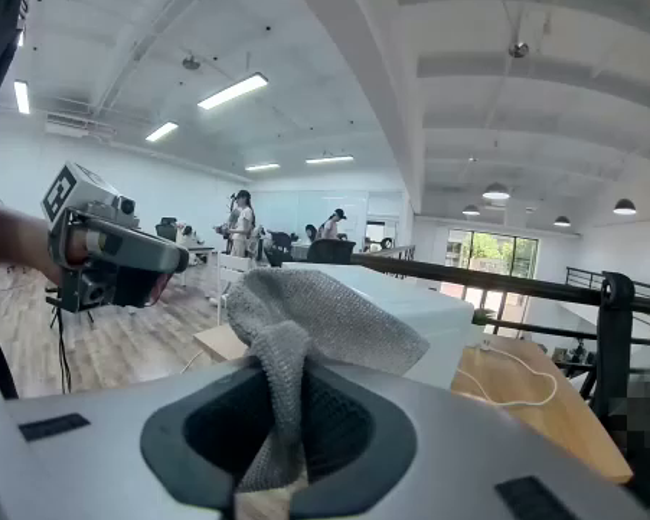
Question: what is distance of the point at column 453, row 303 to the camera
Answer: Approximately 42 centimeters.

Question: Of the point at column 356, row 134 and the point at column 339, row 105, which has the smaller depth?
Answer: The point at column 339, row 105.

Question: How far are the point at column 339, row 105 and the point at column 356, row 134 from each other?
Answer: Approximately 113 centimeters.

Question: The point at column 208, row 349 nearer to the lens than the point at column 196, row 314?
Answer: Yes.

